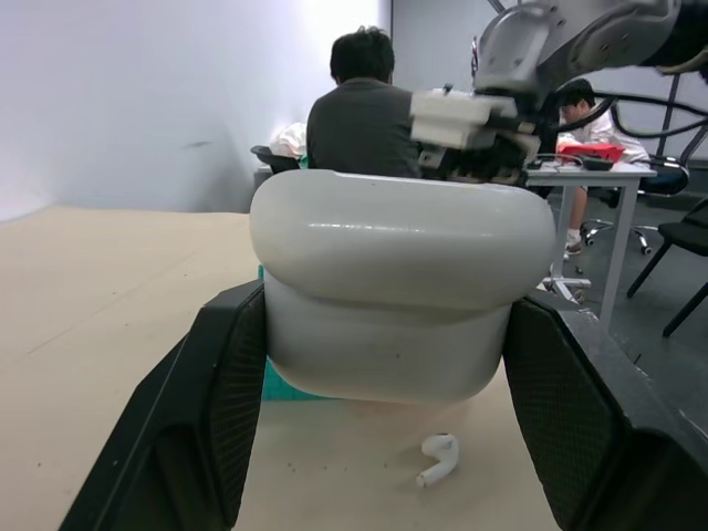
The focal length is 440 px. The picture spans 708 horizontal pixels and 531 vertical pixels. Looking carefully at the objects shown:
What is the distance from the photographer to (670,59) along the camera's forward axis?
29.6 centimetres

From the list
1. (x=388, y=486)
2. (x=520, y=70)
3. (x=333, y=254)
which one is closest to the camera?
(x=333, y=254)

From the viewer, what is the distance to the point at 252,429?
8.0cm

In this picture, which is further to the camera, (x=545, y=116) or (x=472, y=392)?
(x=545, y=116)

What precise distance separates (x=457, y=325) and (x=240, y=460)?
0.046 metres

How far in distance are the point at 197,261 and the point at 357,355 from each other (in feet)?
1.561

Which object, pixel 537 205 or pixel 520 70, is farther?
pixel 520 70

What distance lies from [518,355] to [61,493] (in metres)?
0.222

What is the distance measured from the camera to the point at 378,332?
8.4 centimetres

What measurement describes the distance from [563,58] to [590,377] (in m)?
0.289

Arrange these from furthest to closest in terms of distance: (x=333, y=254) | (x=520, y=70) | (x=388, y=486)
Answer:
(x=520, y=70)
(x=388, y=486)
(x=333, y=254)

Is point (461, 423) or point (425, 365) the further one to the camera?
point (461, 423)

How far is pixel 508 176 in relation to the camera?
30.9 centimetres

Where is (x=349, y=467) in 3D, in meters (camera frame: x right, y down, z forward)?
(0.000, 0.101, 0.214)

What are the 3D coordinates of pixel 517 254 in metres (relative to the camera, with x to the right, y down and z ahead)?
(0.029, -0.002, 0.074)

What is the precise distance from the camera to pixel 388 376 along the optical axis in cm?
8.8

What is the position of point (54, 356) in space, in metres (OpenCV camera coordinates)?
(-0.221, 0.068, 0.320)

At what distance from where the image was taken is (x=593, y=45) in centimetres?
27.6

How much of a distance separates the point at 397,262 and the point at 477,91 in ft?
0.906

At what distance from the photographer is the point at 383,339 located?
84mm

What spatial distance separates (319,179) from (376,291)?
0.91 inches

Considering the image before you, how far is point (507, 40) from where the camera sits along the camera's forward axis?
0.287 meters

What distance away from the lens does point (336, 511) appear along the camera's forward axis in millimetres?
189
